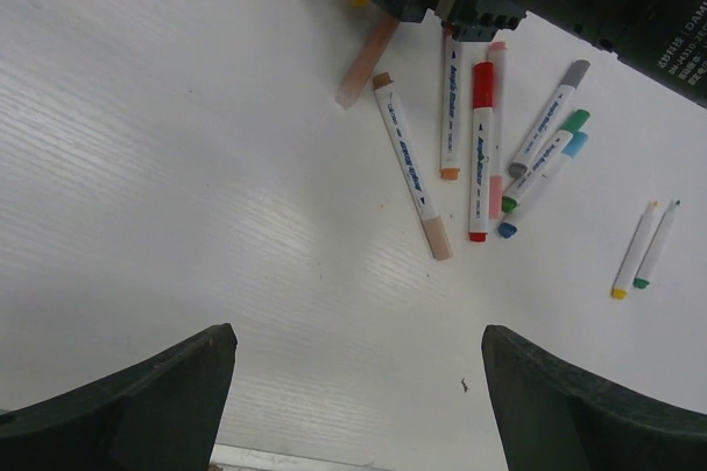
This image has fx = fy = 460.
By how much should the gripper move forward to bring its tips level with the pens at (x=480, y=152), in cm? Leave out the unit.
18.7

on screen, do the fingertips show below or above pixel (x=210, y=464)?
above

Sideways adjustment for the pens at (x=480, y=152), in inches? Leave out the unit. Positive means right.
+3.1

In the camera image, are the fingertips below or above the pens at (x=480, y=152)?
below

